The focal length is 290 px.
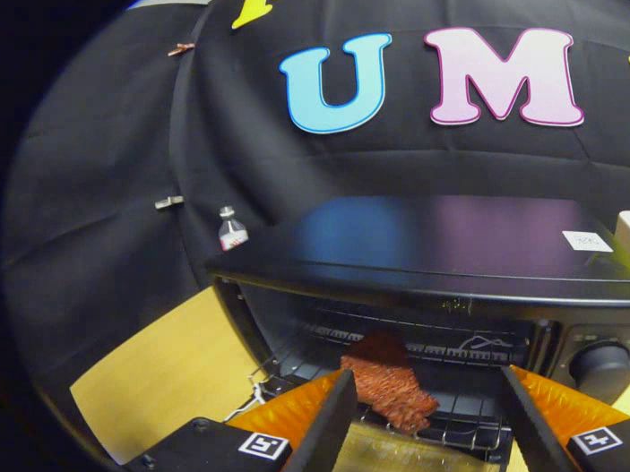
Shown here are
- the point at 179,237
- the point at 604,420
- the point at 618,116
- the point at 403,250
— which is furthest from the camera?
the point at 179,237

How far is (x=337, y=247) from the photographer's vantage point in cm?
21.0

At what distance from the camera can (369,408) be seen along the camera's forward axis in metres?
0.208

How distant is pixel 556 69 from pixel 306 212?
634mm

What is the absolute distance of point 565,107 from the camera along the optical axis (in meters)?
0.399

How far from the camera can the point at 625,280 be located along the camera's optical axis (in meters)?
0.082

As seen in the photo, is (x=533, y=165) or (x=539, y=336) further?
(x=533, y=165)

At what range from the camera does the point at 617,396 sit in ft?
0.239

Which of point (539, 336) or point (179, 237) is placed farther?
point (179, 237)

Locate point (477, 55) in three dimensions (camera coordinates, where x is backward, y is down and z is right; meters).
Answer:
(-0.468, -0.486, 0.304)

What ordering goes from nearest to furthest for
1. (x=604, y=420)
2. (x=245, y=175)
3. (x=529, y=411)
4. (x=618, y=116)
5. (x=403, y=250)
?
(x=604, y=420) < (x=529, y=411) < (x=403, y=250) < (x=618, y=116) < (x=245, y=175)

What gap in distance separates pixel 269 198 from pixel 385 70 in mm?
513

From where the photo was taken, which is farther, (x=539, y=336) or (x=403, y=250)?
(x=403, y=250)

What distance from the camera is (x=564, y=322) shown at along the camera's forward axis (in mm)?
90

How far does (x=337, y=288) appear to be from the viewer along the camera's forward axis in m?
0.157

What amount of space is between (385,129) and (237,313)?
57.3 centimetres

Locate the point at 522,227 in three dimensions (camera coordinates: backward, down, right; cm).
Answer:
(-17.6, -1.0, 15.0)

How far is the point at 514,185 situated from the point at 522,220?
1.432 feet

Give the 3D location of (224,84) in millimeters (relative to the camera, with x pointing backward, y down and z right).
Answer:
(-854, -579, -371)

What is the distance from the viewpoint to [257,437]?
0.239ft

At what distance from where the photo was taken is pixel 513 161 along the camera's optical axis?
0.504 m

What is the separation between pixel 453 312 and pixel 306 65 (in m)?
0.830

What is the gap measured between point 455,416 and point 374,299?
0.505ft
